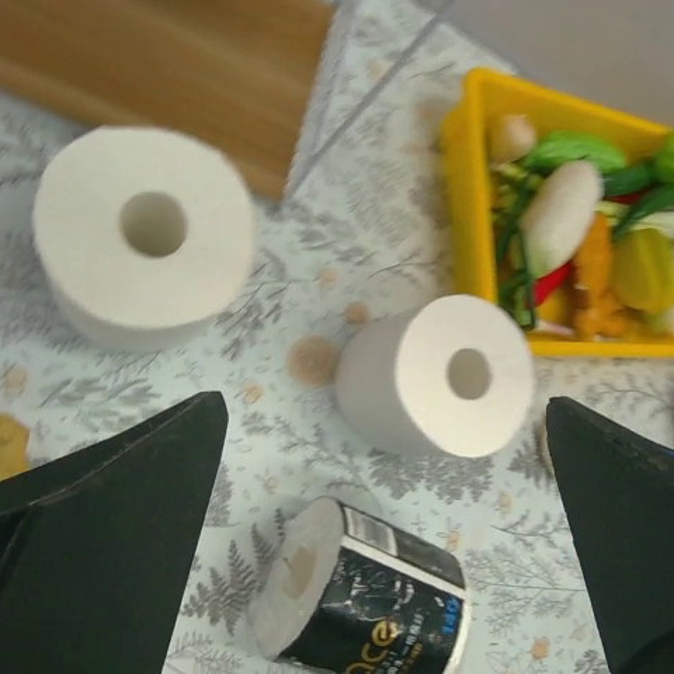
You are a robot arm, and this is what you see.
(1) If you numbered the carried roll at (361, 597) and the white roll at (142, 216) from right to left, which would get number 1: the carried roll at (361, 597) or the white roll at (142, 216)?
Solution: the carried roll
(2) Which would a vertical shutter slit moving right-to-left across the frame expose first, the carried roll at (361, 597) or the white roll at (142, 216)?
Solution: the carried roll
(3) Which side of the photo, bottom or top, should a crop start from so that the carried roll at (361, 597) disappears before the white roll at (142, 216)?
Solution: bottom
